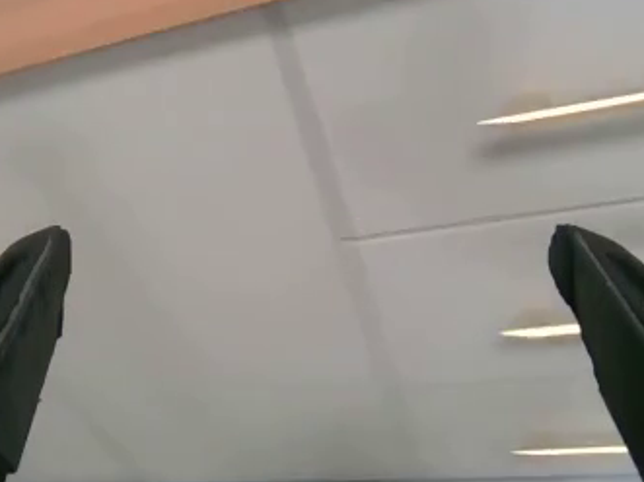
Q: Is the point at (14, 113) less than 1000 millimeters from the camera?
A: Yes
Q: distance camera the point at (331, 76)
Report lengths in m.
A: 0.457 meters from the camera.
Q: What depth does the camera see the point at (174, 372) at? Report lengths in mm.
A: Depth: 716 millimeters.
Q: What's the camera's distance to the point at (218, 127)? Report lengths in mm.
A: 489 millimeters, roughly.
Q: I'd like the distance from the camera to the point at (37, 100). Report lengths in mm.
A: That's 475 millimeters.
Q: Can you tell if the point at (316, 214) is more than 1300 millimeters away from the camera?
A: No
